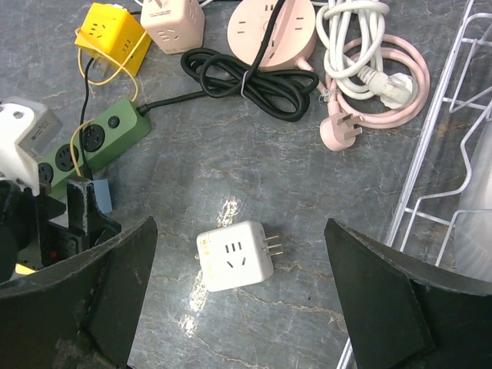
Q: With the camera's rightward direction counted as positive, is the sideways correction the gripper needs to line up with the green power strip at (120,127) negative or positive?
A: negative
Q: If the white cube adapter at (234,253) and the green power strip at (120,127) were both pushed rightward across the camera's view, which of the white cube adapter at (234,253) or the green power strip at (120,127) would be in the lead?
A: the white cube adapter
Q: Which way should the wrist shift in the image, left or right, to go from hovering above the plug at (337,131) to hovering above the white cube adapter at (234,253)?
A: left
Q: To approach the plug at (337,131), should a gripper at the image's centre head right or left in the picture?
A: right
